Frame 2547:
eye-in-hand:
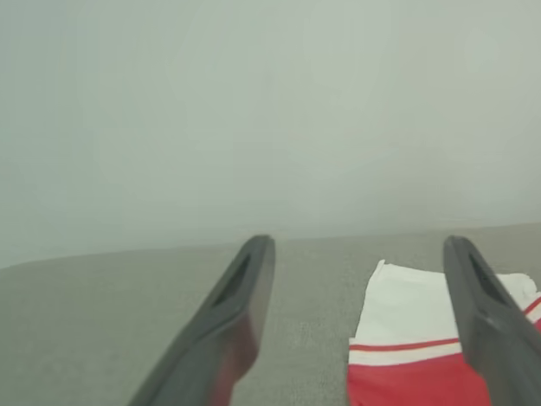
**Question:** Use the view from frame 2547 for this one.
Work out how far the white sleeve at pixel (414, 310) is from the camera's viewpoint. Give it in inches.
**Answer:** 12.2 in.

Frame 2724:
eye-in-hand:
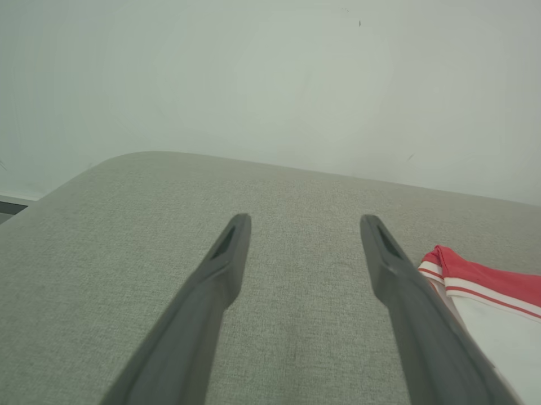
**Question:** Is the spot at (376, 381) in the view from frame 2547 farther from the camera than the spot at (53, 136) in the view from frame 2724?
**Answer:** No.

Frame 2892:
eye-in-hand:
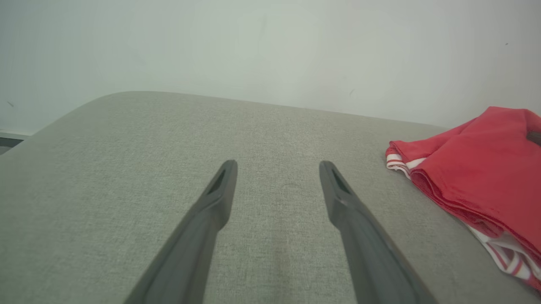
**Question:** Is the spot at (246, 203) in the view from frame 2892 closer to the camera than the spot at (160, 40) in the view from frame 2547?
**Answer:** Yes.

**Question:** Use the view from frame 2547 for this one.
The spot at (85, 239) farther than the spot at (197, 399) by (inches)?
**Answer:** 22.3 in.

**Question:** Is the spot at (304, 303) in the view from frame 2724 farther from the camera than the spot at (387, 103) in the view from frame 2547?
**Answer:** No.

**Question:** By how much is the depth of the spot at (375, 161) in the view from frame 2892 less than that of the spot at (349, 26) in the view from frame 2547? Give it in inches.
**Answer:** 9.7 in.

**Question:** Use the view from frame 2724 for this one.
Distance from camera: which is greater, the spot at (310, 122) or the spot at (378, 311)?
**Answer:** The spot at (310, 122).

